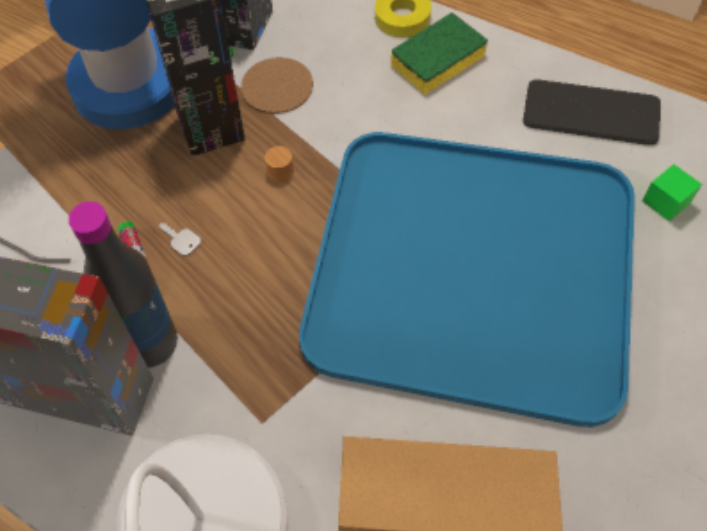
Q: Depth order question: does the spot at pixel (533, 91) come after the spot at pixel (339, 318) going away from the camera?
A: Yes.
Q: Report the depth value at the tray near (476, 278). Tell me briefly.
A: Looking through the camera, the tray near (476, 278) is about 870 mm away.
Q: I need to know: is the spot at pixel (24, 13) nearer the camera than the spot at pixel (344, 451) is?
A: No.
